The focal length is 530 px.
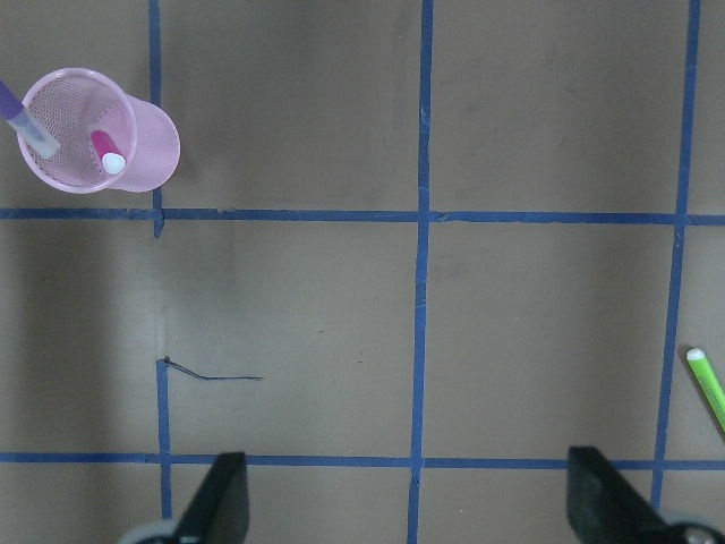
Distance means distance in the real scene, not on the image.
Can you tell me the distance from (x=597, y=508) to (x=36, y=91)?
0.428 m

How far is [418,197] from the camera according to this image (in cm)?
48.6

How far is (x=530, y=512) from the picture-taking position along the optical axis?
522 millimetres

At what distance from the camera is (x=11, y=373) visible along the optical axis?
50.8 cm

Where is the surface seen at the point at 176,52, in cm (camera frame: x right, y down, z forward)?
(-16.9, -19.7, 47.2)

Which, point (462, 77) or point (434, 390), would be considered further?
point (434, 390)

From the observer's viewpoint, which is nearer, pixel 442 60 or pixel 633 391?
pixel 442 60

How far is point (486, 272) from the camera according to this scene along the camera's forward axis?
0.494 meters

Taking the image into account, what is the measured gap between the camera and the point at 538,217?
1.601 feet

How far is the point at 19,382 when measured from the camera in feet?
1.670

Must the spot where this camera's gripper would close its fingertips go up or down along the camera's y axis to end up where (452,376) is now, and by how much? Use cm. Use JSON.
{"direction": "down", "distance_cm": 4.3}

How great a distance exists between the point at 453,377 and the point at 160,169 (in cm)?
32.5

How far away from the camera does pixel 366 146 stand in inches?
18.94

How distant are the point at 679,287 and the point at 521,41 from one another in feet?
0.889

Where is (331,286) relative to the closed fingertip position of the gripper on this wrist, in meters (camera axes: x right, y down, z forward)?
(-0.043, -0.044, 0.336)

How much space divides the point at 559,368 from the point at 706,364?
13.3 centimetres

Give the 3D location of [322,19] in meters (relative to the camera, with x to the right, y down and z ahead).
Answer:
(-0.038, -0.224, 0.468)

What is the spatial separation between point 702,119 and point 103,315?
58.5 cm

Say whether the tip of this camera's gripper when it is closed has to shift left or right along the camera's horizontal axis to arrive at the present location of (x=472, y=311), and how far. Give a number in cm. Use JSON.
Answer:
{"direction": "right", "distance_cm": 9.1}

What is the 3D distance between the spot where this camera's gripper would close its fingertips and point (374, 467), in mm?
382

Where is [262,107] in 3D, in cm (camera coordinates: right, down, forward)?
(-9.3, -14.9, 47.7)

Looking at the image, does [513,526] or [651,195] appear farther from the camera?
[513,526]

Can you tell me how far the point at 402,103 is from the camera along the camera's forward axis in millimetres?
476

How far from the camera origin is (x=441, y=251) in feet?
1.614

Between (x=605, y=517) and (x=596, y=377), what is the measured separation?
421 millimetres
